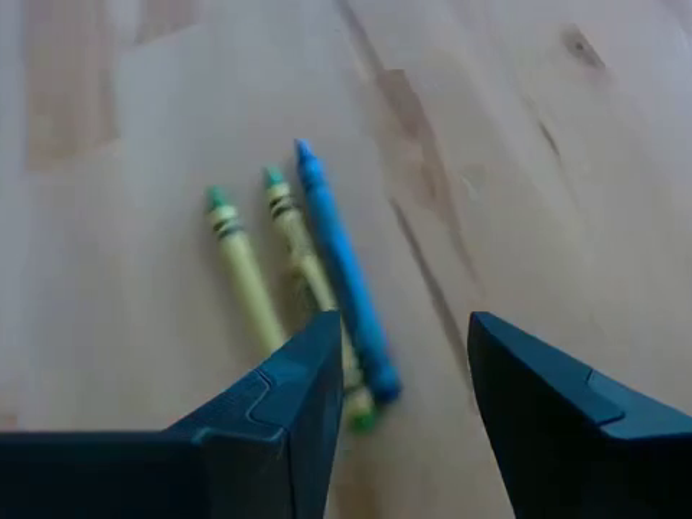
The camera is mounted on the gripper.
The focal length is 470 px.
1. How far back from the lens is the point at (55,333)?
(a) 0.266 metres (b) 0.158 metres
b
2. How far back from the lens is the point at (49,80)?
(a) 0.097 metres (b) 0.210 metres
b
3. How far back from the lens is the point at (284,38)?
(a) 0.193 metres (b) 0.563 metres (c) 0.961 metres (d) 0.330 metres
a
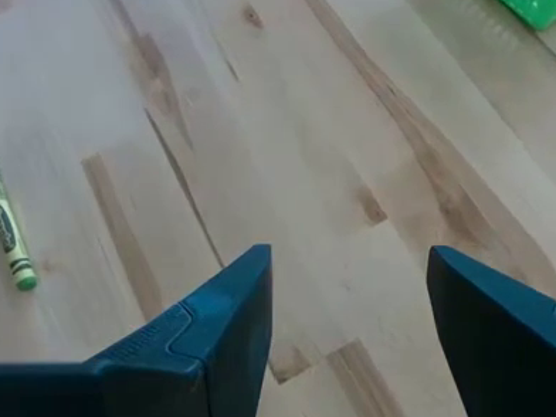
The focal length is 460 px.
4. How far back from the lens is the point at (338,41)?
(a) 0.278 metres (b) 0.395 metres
a
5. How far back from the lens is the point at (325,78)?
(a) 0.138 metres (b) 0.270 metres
b
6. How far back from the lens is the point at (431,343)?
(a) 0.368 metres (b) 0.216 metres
b
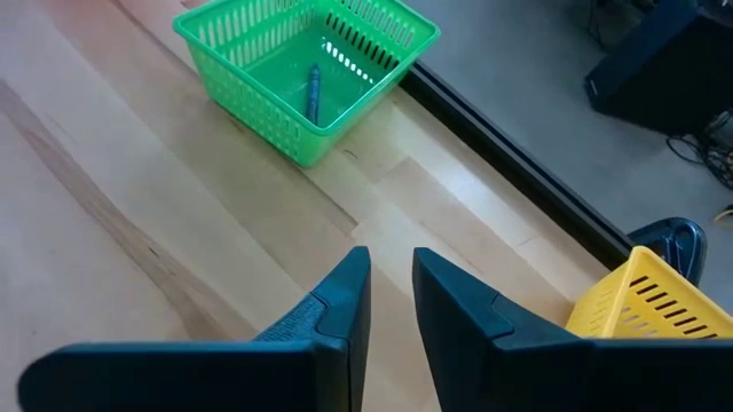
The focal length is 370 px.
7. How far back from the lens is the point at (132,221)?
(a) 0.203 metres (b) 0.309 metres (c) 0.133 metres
a
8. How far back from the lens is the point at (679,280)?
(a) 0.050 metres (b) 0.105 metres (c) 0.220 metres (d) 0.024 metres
c
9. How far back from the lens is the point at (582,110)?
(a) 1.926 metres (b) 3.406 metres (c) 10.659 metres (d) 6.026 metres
a
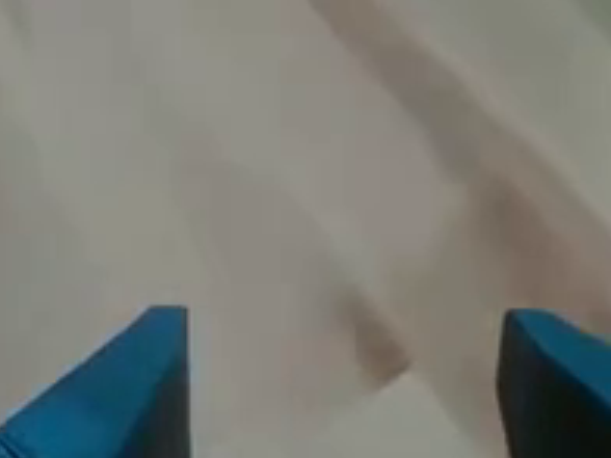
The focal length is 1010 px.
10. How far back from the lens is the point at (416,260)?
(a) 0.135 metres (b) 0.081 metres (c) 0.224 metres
c
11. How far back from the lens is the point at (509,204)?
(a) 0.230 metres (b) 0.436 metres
a
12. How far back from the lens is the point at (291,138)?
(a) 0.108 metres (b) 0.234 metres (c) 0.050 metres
b
